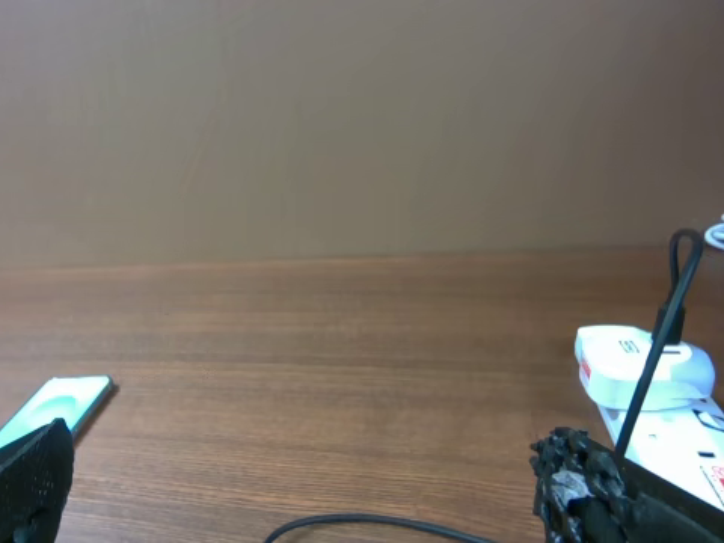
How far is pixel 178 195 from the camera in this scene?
0.627 metres

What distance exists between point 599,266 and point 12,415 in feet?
1.972

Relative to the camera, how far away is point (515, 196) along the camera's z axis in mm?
594

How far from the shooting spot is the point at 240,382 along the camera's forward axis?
0.415 metres

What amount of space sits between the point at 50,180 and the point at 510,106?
59.9cm

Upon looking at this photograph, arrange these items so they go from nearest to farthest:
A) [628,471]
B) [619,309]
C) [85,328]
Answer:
[628,471] → [619,309] → [85,328]

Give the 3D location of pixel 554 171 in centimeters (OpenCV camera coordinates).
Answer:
(21.5, -11.3, 57.7)

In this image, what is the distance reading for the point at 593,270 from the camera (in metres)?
0.554

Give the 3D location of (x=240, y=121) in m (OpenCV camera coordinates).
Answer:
(-0.147, -0.181, 0.577)

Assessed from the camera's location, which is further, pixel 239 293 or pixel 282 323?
pixel 239 293

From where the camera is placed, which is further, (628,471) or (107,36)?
(107,36)

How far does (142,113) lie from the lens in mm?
581

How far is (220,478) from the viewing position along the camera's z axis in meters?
0.322

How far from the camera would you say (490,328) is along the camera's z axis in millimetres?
466

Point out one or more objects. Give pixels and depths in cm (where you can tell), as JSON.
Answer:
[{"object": "socket", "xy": [661, 398], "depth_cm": 32.0}, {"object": "phone", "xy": [50, 412]}]

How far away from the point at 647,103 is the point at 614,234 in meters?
0.148

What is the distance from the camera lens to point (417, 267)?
597 millimetres

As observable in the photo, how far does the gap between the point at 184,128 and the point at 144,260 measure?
0.207 meters
